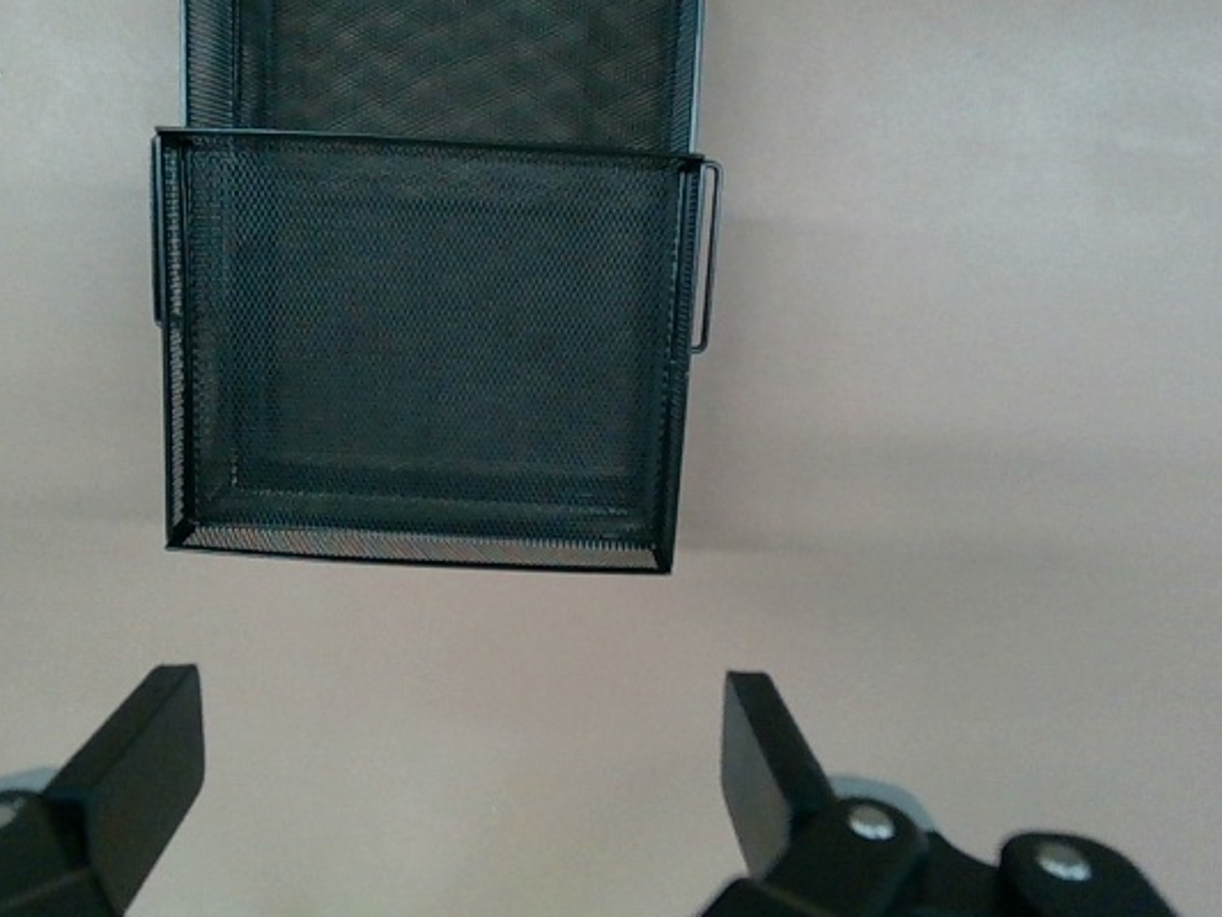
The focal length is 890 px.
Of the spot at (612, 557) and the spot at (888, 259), the spot at (612, 557) is higher.
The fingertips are 16.0 inches off the table.
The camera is 22.0 inches above the table.
